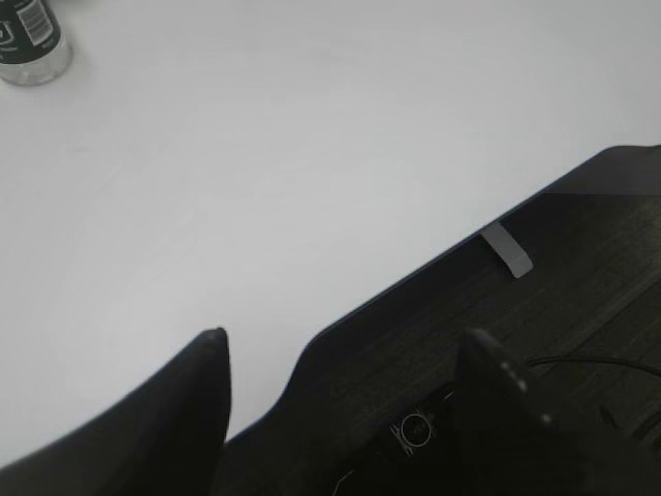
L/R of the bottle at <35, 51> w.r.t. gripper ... left
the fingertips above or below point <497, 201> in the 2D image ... below
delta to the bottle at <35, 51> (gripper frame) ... 22.0 cm to the left; 6.0 cm up; 29.4 cm forward
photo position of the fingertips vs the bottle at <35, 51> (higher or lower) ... lower
